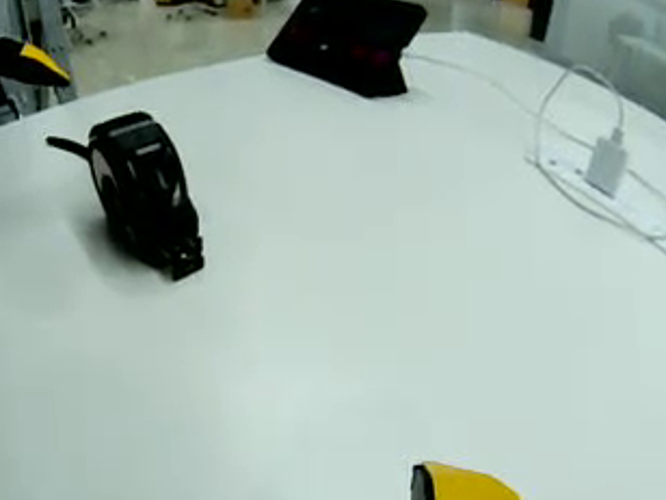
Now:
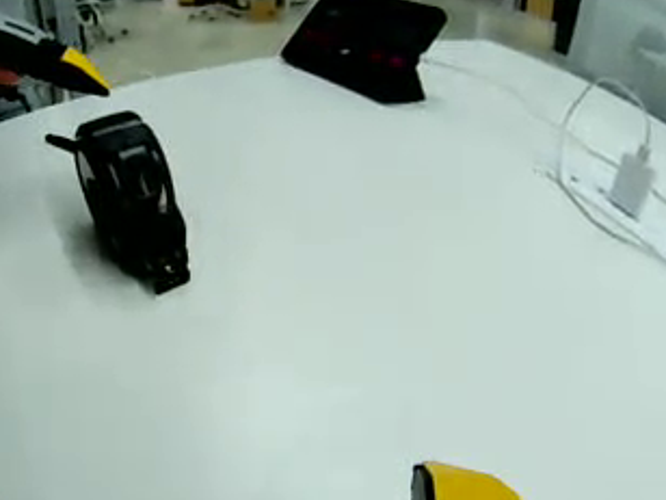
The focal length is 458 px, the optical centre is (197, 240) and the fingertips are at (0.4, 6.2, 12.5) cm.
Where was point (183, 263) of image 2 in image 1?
[198, 251]
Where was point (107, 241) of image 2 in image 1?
[122, 232]
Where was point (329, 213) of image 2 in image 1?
[328, 202]
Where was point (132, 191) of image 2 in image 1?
[149, 185]
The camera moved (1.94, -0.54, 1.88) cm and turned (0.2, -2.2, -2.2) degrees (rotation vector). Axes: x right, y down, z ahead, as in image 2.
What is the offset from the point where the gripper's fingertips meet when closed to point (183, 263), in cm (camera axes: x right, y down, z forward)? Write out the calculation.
Same point in image 1: (198, 251)
Lens distortion: small
Without the rotation = (198, 251) rotated by (-0.2, 2.2, 2.2) degrees = (215, 253)
Parallax in x = 215 - 183 = 32 px
Pixels from centre = 215 - 197 = 18 px
Depth = (focal length · move right - pixels from centre · move ahead) / parallax = (458 · 1.94 - 18 · 1.88) / 32 = (888.52 - 33.84) / 32 = 854.68 / 32 = 26.7 cm
Right of the camera = (x - centre x) · depth / focal length = (183 - 197) · 26.7 / 458 = -0.8 cm
Down from the camera = (y - centre y) · depth / focal length = (263 - 240) · 26.7 / 458 = 1.3 cm
From the fingertips = (right, down, depth) - fingertips = (-0.8, 1.3, 26.7) - (0.4, 6.2, 12.5) = (-1.2, -4.9, 14.2) cm
Between the fingers? no
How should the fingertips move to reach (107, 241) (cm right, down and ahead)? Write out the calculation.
Same point in image 1: (122, 232)
Lens distortion: small
Without the rotation = (122, 232) rotated by (-0.2, 2.2, 2.2) degrees = (140, 231)
Parallax in x = 140 - 107 = 33 px
Pixels from centre = 140 - 197 = -57 px
Depth = (focal length · move right - pixels from centre · move ahead) / parallax = (458 · 1.94 - (-57) · 1.88) / 33 = (888.52 - (-107.16)) / 33 = 995.68 / 33 = 30.2 cm
Right of the camera = (x - centre x) · depth / focal length = (107 - 197) · 30.2 / 458 = -5.9 cm
Down from the camera = (y - centre y) · depth / focal length = (241 - 240) · 30.2 / 458 = 0.1 cm
From the fingertips = (right, down, depth) - fingertips = (-5.9, 0.1, 30.2) - (0.4, 6.2, 12.5) = (-6.3, -6.1, 17.7) cm
Between the fingers? no
